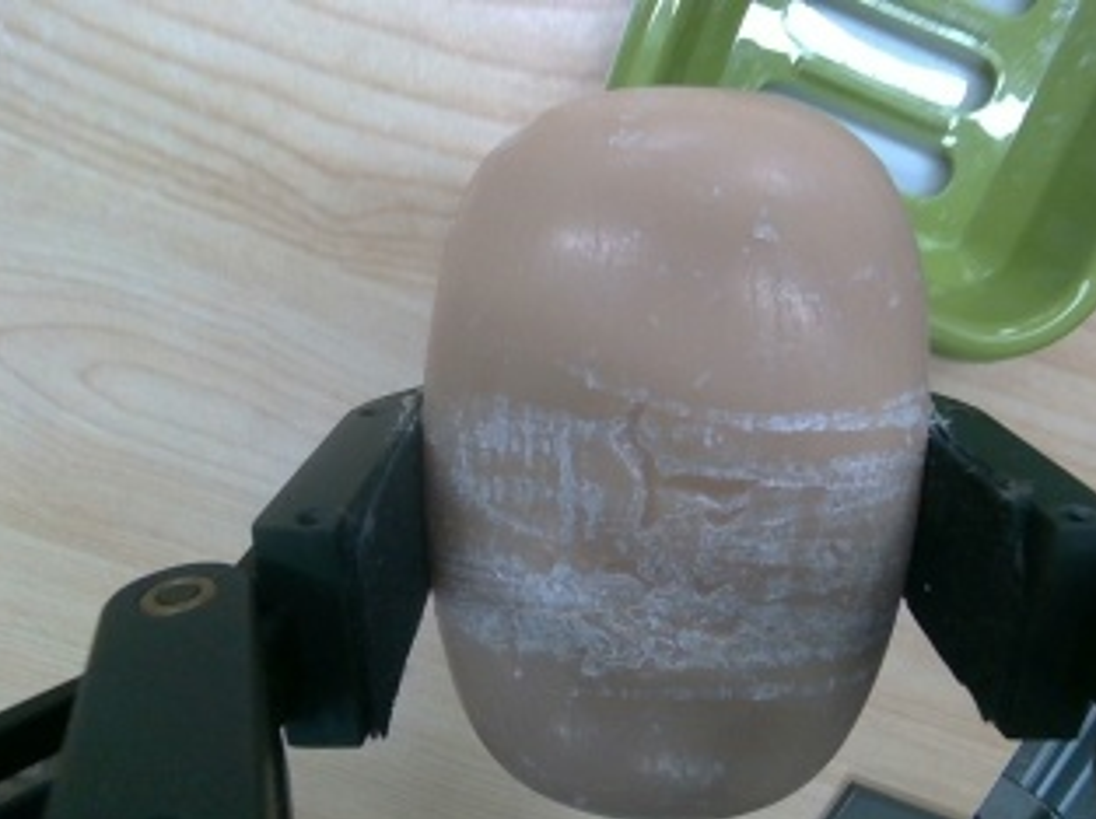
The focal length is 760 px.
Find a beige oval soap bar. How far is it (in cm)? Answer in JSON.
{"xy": [674, 369], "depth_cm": 7.0}
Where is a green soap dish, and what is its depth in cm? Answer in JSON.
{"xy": [1027, 103], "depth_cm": 14.3}
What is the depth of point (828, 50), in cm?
14.4
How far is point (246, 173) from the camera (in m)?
0.16
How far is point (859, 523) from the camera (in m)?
0.08
